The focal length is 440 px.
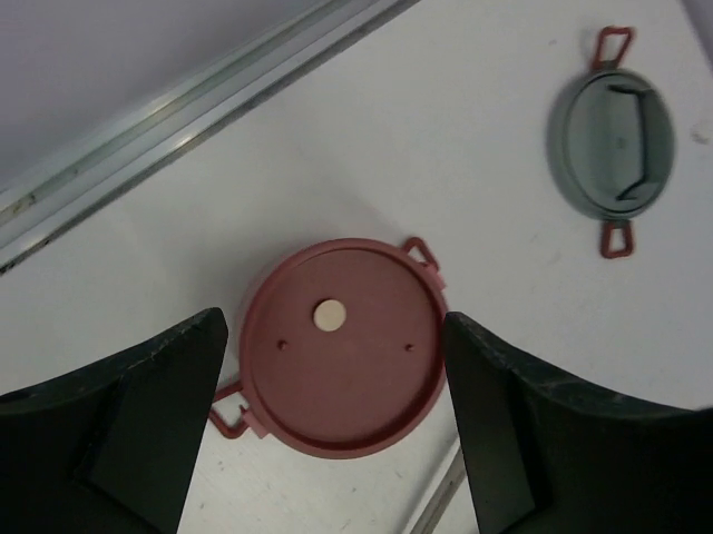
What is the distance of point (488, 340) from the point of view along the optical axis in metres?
0.111

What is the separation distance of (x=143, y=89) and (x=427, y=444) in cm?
35.6

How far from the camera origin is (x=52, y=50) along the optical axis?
229 mm

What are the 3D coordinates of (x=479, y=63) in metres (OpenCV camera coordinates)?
(0.114, -0.181, 0.378)

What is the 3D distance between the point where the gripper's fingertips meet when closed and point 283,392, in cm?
14.0

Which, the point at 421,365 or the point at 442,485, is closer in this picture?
the point at 421,365

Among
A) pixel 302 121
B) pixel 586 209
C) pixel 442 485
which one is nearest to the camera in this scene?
pixel 302 121

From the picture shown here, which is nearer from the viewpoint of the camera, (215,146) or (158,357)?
(158,357)

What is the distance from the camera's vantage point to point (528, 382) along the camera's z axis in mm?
84

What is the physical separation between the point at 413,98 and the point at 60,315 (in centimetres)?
31.1

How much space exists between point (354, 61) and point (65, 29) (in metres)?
0.199

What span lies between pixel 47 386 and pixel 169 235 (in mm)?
243

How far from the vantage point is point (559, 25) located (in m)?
0.401

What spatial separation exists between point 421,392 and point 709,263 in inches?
15.55

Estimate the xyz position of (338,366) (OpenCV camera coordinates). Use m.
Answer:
(-0.006, 0.061, 0.279)

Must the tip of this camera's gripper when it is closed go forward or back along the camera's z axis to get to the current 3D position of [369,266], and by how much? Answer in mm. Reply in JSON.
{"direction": "forward", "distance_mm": 133}

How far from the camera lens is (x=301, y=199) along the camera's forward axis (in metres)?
0.338

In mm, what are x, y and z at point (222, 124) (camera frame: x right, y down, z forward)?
(-93, -108, 320)

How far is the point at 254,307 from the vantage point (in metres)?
0.259

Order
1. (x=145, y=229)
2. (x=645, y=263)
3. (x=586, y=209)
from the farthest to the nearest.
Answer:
(x=645, y=263) > (x=586, y=209) > (x=145, y=229)

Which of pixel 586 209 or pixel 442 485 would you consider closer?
pixel 442 485

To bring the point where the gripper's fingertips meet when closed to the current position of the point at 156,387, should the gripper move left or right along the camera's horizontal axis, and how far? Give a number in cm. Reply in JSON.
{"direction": "left", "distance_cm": 3.8}

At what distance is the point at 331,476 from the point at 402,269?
188 millimetres

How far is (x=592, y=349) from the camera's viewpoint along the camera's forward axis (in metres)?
0.428

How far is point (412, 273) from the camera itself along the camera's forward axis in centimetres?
28.9

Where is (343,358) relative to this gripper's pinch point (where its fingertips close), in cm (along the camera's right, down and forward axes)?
(0.2, 3.9, 13.1)

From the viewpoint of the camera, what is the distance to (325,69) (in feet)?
1.113
